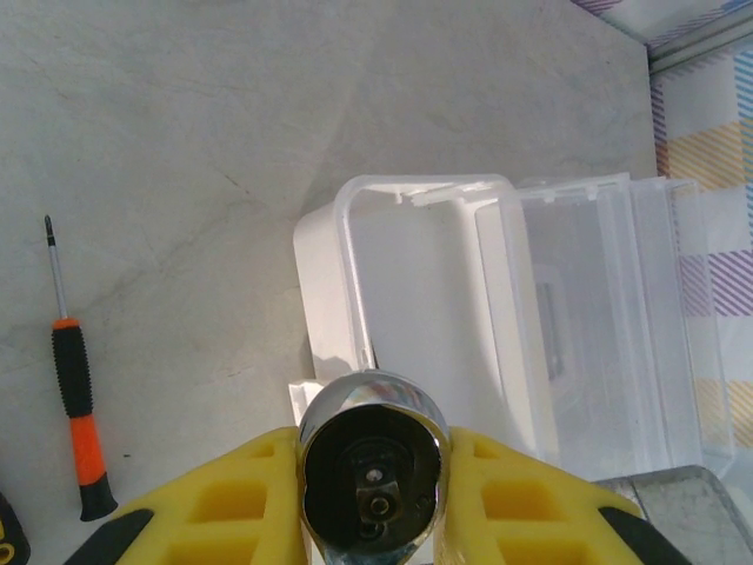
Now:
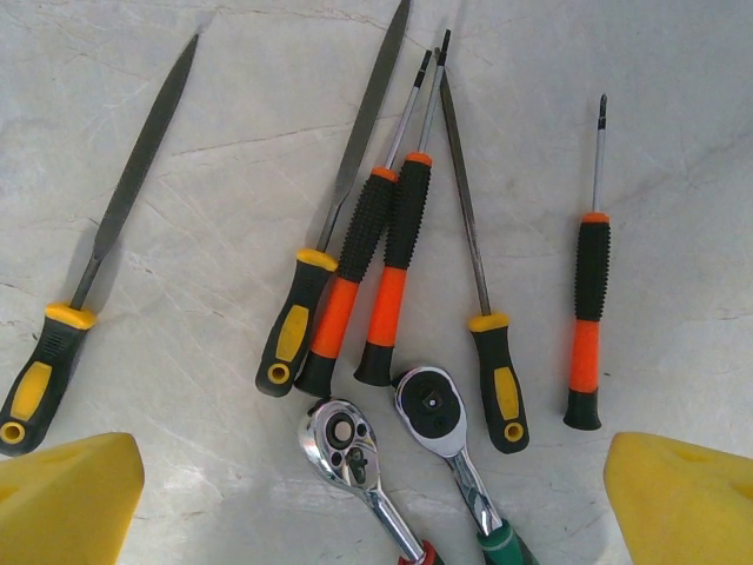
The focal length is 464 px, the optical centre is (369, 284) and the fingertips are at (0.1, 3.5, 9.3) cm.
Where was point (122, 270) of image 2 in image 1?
out of view
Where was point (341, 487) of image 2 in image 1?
out of view
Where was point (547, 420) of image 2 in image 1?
[67, 522]
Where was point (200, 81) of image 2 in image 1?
out of view
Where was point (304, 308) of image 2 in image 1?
out of view
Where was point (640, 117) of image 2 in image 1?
[99, 228]
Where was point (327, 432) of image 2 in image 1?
out of view
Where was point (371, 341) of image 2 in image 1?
out of view
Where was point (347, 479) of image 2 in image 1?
out of view
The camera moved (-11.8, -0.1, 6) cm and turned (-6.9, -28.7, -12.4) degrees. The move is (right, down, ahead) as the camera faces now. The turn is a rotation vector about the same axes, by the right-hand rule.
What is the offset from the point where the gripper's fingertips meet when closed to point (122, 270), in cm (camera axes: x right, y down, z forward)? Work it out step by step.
In image 1: out of view, so can't triangulate
Depth by eye: about 18.4 cm
Right of the camera = (x - centre x) * depth / focal length = (122 - 369) * 18.4 / 464 = -9.8 cm
Down from the camera = (y - centre y) * depth / focal length = (270 - 284) * 18.4 / 464 = -0.6 cm
From the fingertips = (right, down, depth) - fingertips = (-9.8, -0.6, 18.4) - (0.1, 3.5, 9.3) = (-9.9, -4.1, 9.1) cm
Between the fingers? no
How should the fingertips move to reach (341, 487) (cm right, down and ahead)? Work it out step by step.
In image 1: out of view, so can't triangulate
Depth by eye: about 18.8 cm
Right of the camera = (x - centre x) * depth / focal length = (341 - 369) * 18.8 / 464 = -1.1 cm
Down from the camera = (y - centre y) * depth / focal length = (487 - 284) * 18.8 / 464 = 8.2 cm
From the fingertips = (right, down, depth) - fingertips = (-1.1, 8.2, 18.8) - (0.1, 3.5, 9.3) = (-1.2, 4.7, 9.5) cm
Between the fingers? no
